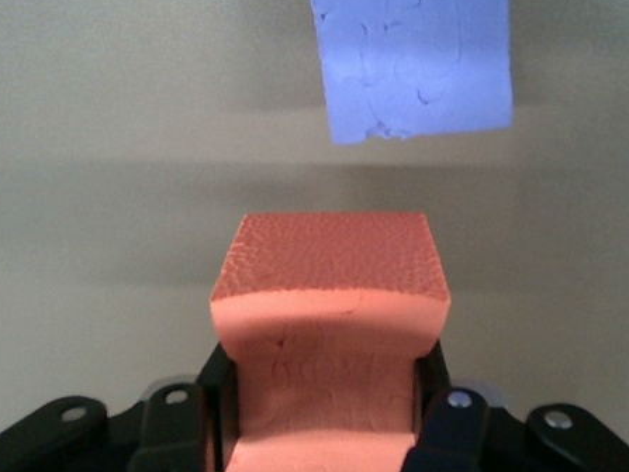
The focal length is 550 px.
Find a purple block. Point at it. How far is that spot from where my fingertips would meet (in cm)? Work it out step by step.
Where the fingertips would meet: at (331, 373), depth ≈ 16.4 cm
Purple block: at (410, 23), depth ≈ 17.3 cm
Ahead = object depth - fingertip depth = 17.3 - 16.4 = 0.9 cm
Right of the fingertips ≈ 2.4 cm
Down from the fingertips ≈ -10.8 cm
Total distance = √(ahead² + right² + down²) = √(0.9² + 2.4² + (-10.8)²) = 11.1 cm
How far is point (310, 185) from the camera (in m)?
0.26
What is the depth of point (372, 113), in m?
0.18
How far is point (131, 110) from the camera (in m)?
0.24
